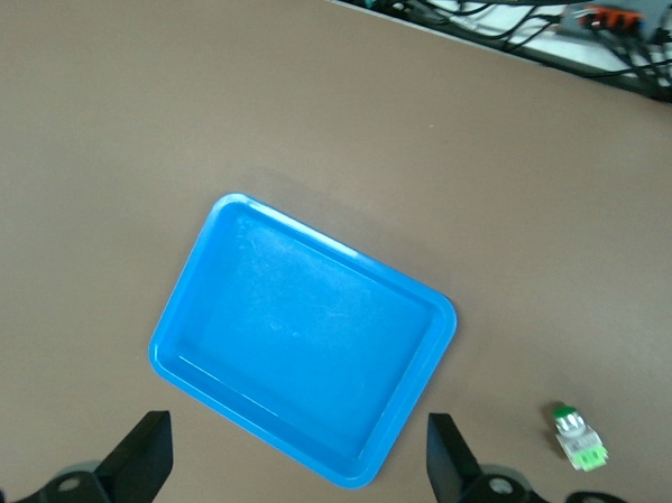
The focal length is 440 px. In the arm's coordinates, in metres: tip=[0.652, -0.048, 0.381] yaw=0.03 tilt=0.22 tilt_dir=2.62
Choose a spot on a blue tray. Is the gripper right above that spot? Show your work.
Blue tray: at (292, 333)
Spot straight below the gripper: (376, 330)
Offset right in the image ≈ -0.107 m
Offset up in the image ≈ -0.005 m
Image right, in the arm's axes = (cos(yaw), sin(yaw)) = (cos(0.03), sin(0.03)) = (1.000, 0.030)
Image up, in the arm's axes = (-sin(yaw), cos(yaw)) = (-0.030, 1.000)
Move = offset right * image right + offset up * image up = -0.107 * (1.000, 0.030) + (-0.005) * (-0.030, 1.000) = (-0.107, -0.008) m
New position = tip + move = (0.652, -0.048) + (-0.107, -0.008) = (0.545, -0.056) m
Distance to move = sqrt((-0.107)^2 + (-0.008)^2) = 0.107 m
Lined up (within 0.02 m)? 0.107 >= 0.02, so no
